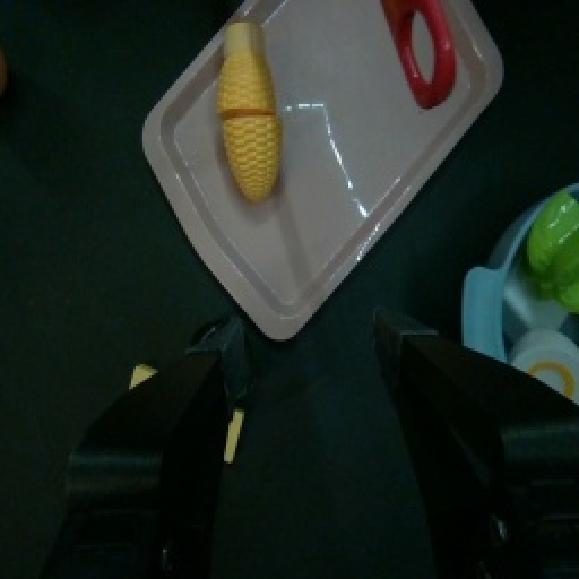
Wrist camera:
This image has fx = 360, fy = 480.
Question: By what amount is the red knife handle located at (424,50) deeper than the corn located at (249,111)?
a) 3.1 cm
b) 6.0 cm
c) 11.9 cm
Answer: a

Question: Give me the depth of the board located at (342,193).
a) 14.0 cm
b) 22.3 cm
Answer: b

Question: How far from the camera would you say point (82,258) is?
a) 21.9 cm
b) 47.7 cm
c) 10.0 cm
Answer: a

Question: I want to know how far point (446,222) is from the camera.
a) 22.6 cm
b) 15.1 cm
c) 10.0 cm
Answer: a

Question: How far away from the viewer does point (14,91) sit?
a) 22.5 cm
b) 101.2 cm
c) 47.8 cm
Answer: a

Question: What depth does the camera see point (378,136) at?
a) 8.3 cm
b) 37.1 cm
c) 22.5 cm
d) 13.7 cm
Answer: c

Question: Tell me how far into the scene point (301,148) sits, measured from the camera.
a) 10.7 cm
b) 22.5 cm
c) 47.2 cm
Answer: b

